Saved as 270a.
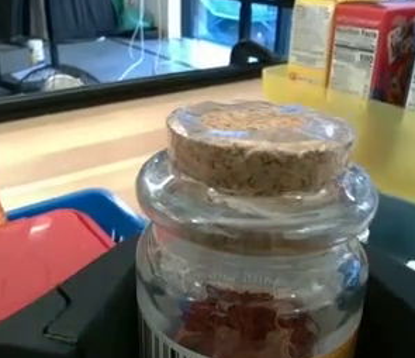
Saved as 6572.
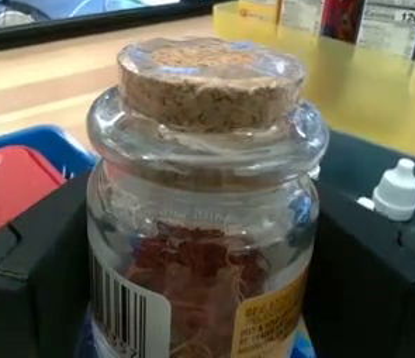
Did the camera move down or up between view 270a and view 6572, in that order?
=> down
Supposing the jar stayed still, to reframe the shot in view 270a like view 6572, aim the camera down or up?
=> down
